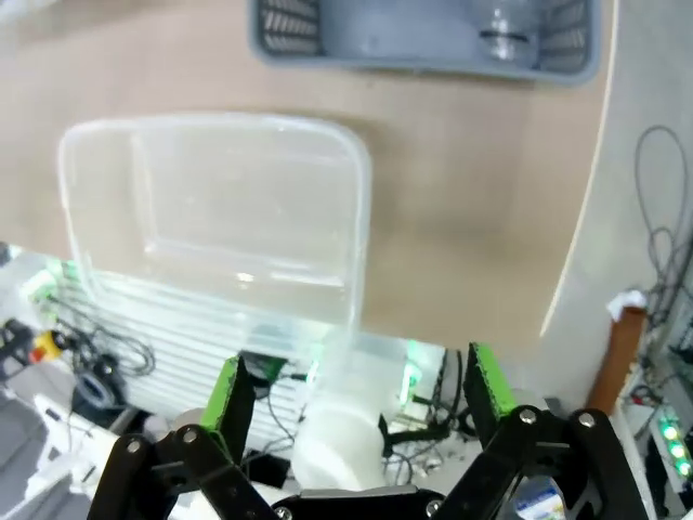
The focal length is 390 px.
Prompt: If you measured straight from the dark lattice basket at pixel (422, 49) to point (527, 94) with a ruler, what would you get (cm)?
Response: 10.3 cm

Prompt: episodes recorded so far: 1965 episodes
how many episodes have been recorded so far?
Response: 1965 episodes have been recorded so far.

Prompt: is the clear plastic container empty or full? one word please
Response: empty

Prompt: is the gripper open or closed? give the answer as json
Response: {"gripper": "open"}

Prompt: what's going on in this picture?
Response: a black gripper with green pads on its fingers is over a work area with a clear plastic container and a grey basket on a tan table, with cables and equipment around the edge.

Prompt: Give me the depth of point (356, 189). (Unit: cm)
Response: 37.9 cm

